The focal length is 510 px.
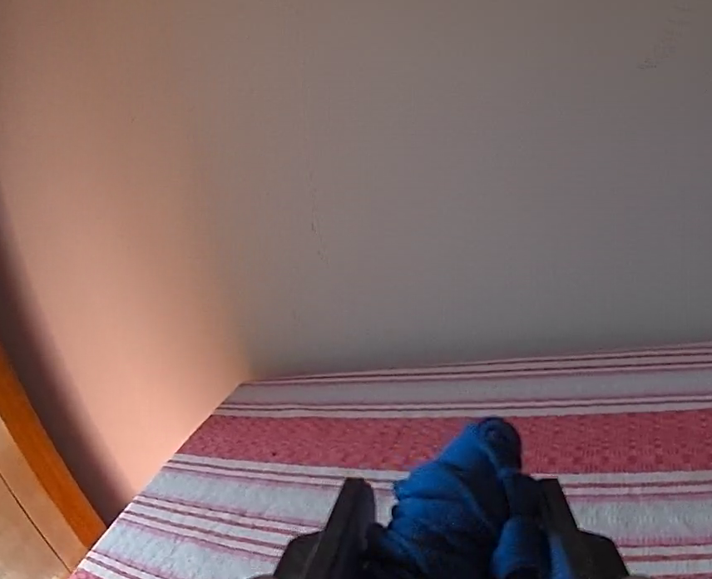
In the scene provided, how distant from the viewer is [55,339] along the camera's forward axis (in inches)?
23.10

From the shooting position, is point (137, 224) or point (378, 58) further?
point (137, 224)

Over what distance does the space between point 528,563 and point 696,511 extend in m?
0.148

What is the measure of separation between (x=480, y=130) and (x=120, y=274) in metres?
0.376

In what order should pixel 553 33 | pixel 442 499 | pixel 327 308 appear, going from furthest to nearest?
pixel 327 308
pixel 553 33
pixel 442 499

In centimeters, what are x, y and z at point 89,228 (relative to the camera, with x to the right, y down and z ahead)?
(-28.3, -7.2, 48.8)

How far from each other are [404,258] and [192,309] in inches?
8.54

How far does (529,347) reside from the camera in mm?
351

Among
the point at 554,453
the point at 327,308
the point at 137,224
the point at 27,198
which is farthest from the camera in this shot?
the point at 27,198

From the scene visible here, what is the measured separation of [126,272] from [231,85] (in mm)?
221

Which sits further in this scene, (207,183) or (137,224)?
(137,224)

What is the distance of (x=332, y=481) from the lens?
0.271m

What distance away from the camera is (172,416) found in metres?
0.539

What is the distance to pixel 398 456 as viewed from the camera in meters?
0.276

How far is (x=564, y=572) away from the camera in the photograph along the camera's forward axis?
71 mm

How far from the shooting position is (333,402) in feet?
1.180

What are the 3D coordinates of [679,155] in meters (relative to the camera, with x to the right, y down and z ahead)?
(0.196, -0.092, 0.267)

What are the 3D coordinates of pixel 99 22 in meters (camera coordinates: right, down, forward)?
(-0.256, -0.261, 0.401)

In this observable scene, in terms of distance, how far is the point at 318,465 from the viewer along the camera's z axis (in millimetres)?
291

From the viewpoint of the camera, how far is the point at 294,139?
14.54 inches

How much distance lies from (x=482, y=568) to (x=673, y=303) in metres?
0.290

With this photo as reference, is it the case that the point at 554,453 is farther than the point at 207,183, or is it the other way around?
the point at 207,183

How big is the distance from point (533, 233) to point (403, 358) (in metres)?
0.141
